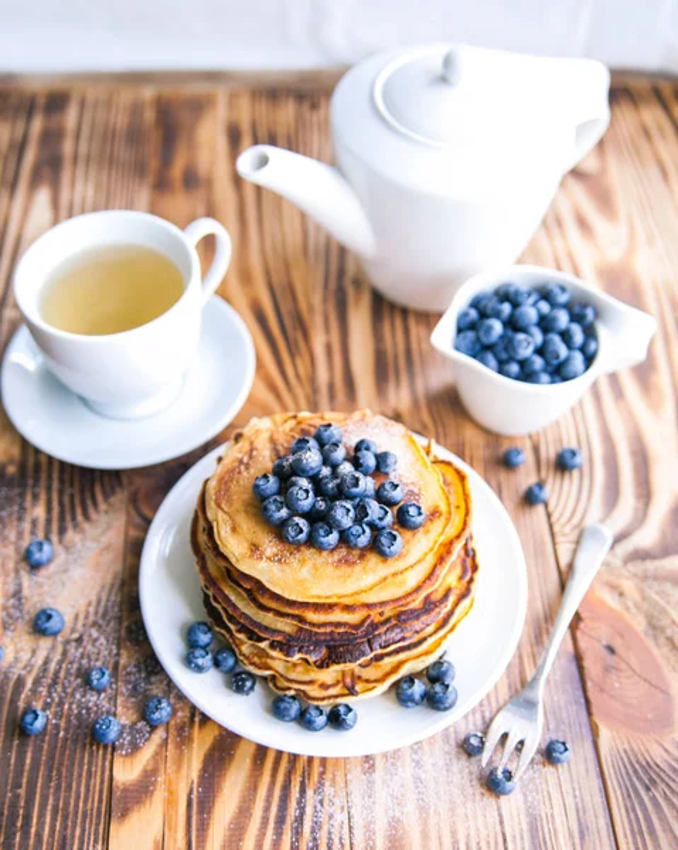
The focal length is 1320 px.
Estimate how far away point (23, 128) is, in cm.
91.9
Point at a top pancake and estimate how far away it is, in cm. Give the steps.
Pixel: (341, 561)
Endpoints: (205, 499), (463, 536)
Apparent span = sqrt((463 - 205)^2 + (536 - 499)^2) = 261 px
Real span: about 12.2 cm
Distance from the camera = focal length * real span / apparent span = 1320 * 12.2 / 261 = 61.7 cm
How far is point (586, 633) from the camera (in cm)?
67.7
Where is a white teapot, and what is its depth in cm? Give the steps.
Pixel: (443, 160)
Endpoints: (310, 214), (607, 89)
Apparent span = sqrt((607 - 310)^2 + (214 - 89)^2) = 322 px
Real span: about 17.5 cm
Distance from the camera = focal length * real span / apparent span = 1320 * 17.5 / 322 = 71.7 cm
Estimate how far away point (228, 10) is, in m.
0.959
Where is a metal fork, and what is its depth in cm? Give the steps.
Pixel: (531, 694)
Endpoints: (500, 765), (602, 527)
Apparent span = sqrt((602 - 500)^2 + (765 - 527)^2) = 259 px
Real span: about 12.7 cm
Distance from the camera = focal length * real span / apparent span = 1320 * 12.7 / 259 = 64.7 cm
